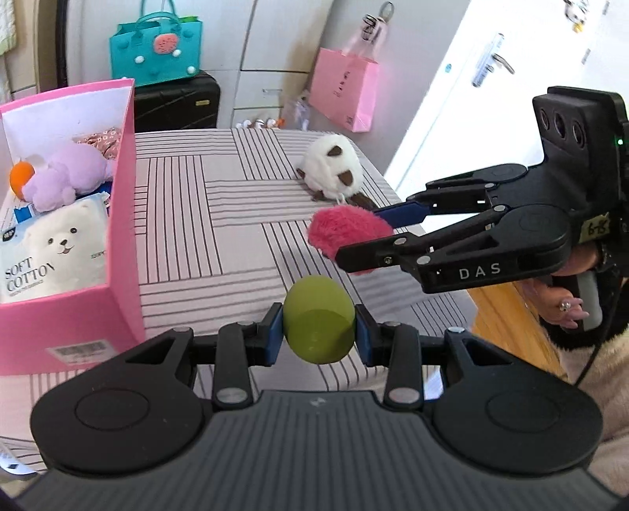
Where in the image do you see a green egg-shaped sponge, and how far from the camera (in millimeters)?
[318, 318], 128 millimeters

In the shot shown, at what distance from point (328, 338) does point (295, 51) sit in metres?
1.281

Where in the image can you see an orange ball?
[21,175]

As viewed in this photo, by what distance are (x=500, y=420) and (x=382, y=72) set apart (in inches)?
40.79

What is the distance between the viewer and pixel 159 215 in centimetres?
28.1

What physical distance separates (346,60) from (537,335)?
163.9 cm

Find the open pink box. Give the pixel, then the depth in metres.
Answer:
[70,314], 0.108 metres

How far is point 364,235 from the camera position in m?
0.197

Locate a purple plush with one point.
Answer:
[66, 173]

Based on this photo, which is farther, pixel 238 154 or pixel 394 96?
pixel 394 96

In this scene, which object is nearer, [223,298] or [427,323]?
[223,298]

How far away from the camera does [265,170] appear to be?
384 millimetres

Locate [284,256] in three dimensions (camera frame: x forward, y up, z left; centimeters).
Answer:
(29.7, -1.5, 3.2)

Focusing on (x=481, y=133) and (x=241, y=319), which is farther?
(x=481, y=133)

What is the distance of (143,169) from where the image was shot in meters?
0.317

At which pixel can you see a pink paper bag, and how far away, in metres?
(344, 90), 0.939 metres

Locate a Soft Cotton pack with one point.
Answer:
(54, 251)

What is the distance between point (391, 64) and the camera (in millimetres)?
822

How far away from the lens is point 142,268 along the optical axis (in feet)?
0.777

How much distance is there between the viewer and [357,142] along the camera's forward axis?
1041mm

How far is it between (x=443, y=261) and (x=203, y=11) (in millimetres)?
1124

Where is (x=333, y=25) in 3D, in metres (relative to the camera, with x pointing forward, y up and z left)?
(1.000, 0.924, -0.074)

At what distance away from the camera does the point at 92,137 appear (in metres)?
0.264
